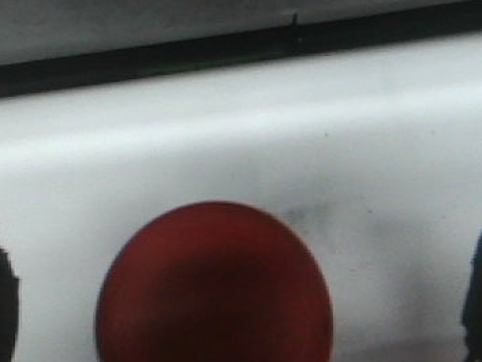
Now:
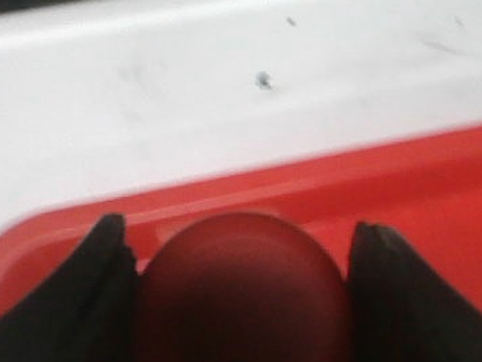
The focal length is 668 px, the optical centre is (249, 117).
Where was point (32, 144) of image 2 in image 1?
hidden
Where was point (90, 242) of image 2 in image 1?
on the gripper
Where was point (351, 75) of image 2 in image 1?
out of view
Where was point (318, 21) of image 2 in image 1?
out of view
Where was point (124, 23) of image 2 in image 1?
[298, 121]
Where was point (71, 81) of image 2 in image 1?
hidden
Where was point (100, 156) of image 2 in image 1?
out of view
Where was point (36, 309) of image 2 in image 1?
on the gripper
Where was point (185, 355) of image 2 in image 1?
out of view
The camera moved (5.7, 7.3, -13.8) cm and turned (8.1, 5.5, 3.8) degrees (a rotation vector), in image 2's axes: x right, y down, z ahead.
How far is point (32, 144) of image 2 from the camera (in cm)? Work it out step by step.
In image 1: hidden, so can't triangulate
Estimated depth ≈ 30.0 cm
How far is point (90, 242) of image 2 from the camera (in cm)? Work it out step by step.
In image 1: it moves with the camera, so can't triangulate
Estimated depth ≈ 10.7 cm
